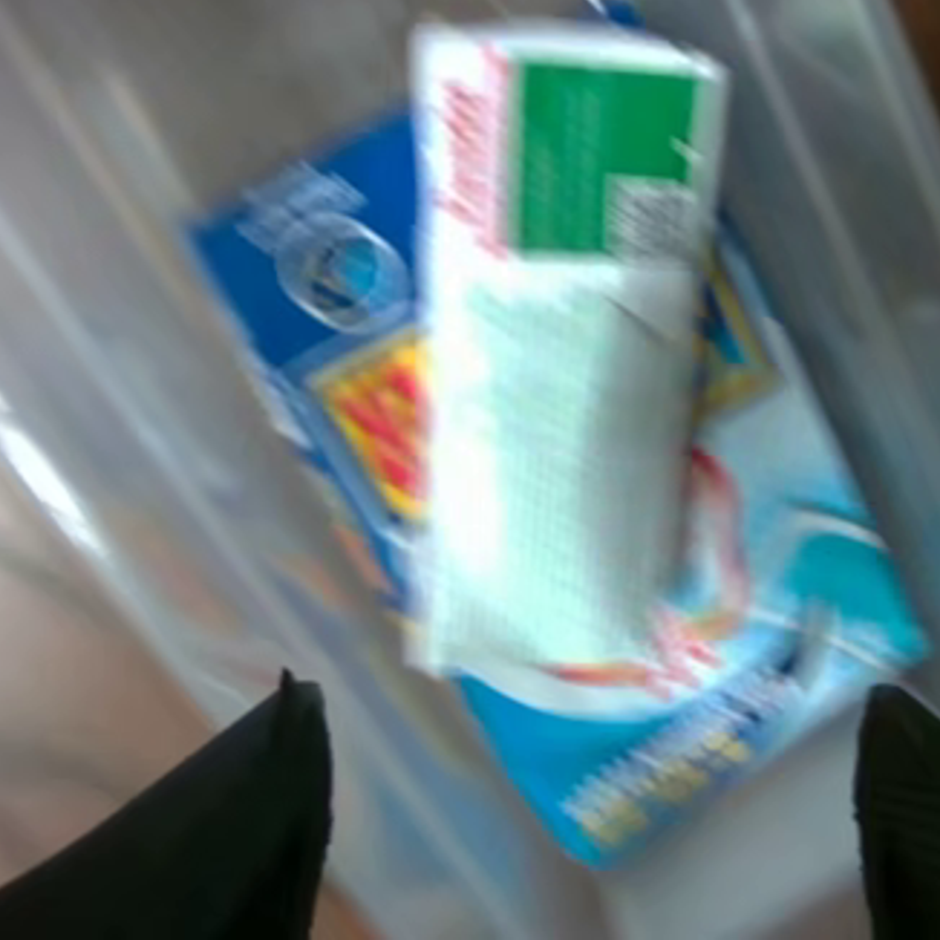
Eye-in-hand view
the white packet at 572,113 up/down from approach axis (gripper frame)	up 0.05 m
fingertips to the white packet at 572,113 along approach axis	0.09 m
